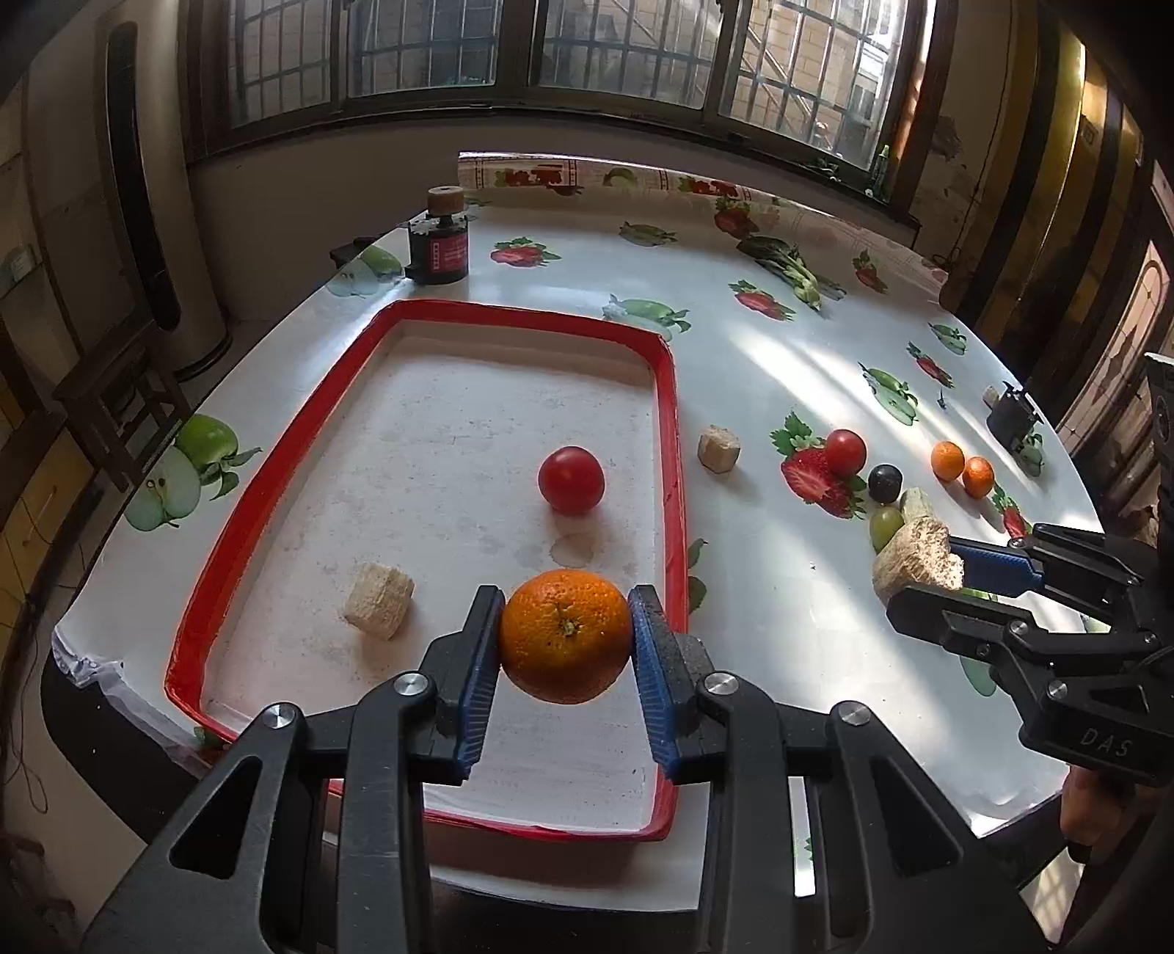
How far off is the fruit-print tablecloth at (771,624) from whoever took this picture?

20 centimeters

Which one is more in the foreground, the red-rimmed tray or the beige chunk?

the beige chunk

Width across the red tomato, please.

3 centimeters

